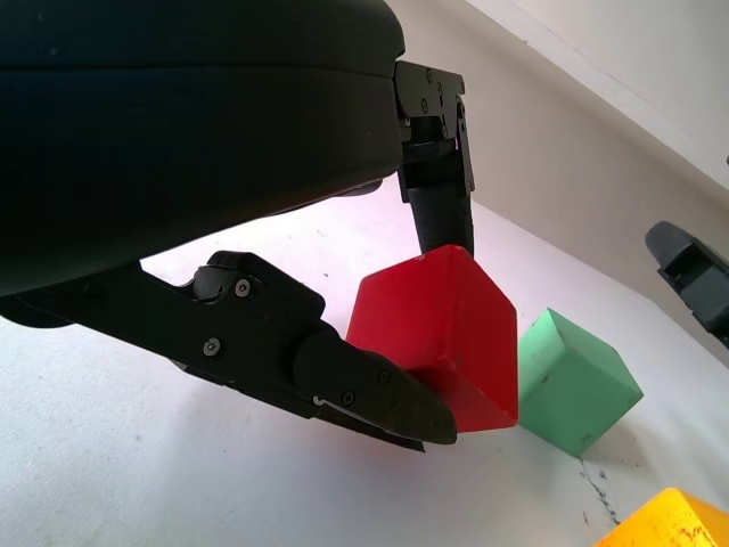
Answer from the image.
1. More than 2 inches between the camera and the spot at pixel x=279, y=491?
yes
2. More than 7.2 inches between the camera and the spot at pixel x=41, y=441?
no
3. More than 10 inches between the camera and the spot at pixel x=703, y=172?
yes
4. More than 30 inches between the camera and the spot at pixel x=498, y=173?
no
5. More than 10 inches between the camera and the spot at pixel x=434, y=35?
yes
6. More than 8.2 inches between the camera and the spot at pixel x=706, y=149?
yes
